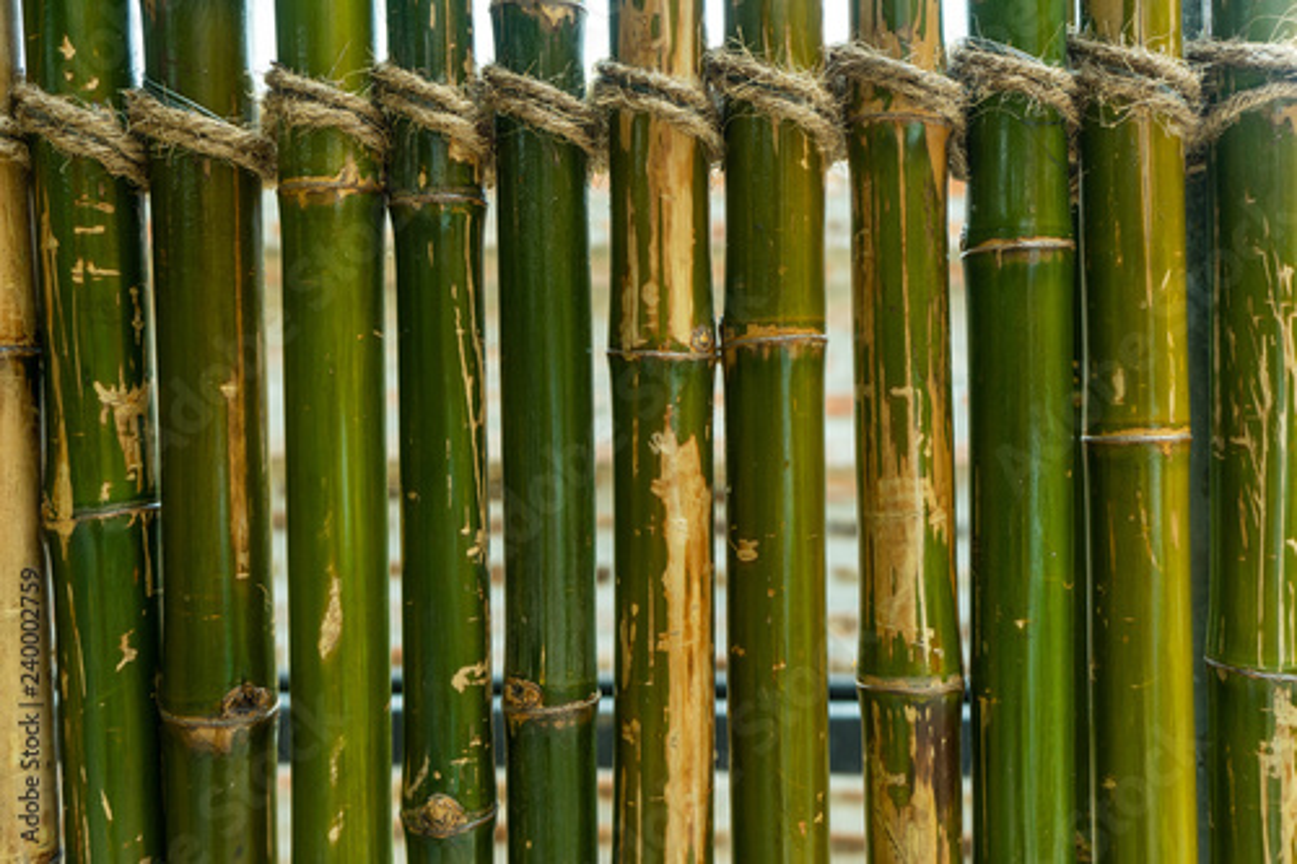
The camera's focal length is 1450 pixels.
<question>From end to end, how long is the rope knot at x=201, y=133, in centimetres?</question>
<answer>6.3 cm</answer>
